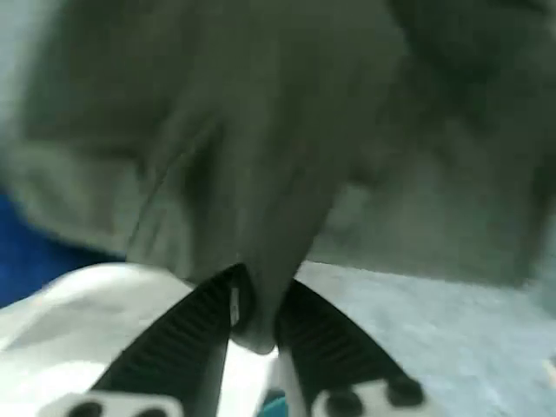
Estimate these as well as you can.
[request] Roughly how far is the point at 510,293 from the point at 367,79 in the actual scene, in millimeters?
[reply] 144 millimeters
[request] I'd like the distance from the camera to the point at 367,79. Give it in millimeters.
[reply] 170 millimeters
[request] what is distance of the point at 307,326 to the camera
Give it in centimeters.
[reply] 10.4 centimeters
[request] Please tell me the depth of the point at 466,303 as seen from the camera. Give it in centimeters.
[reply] 22.2 centimeters
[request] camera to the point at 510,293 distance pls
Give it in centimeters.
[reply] 21.7 centimeters
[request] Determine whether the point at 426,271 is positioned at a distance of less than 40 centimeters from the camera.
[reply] yes
